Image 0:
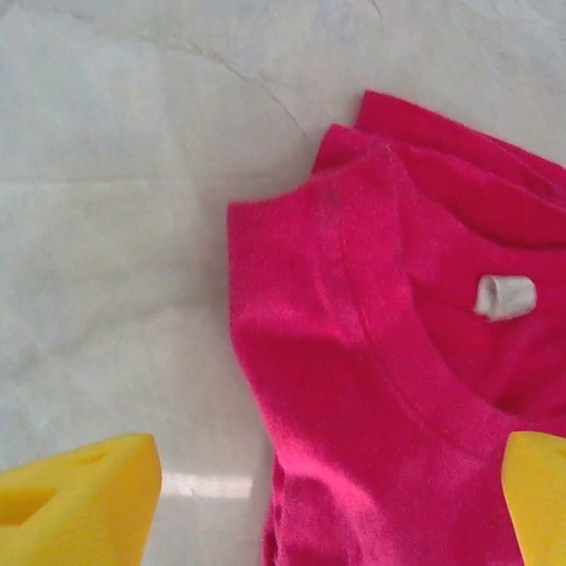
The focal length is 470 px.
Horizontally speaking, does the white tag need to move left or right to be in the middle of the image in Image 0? left
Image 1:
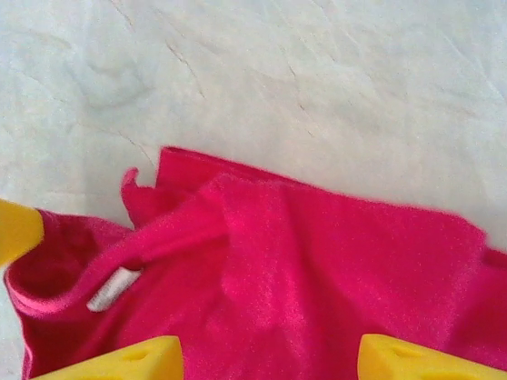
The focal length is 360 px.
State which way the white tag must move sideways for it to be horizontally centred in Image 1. right
